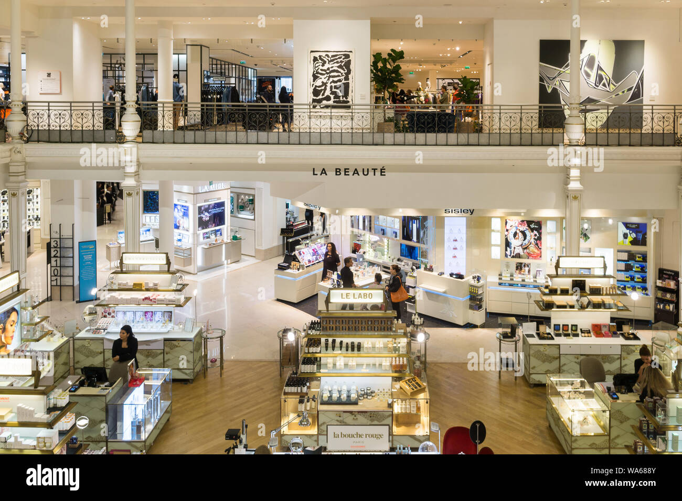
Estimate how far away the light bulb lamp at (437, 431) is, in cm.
701.6
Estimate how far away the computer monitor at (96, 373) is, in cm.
810.9
